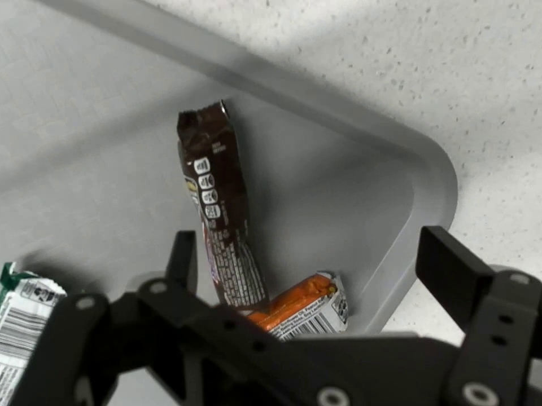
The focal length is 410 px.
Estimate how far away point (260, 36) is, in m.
0.22
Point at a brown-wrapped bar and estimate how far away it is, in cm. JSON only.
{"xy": [207, 136], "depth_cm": 21.6}
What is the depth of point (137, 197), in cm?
24.2
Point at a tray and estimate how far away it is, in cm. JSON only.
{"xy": [36, 95], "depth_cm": 21.0}
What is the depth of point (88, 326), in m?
0.10
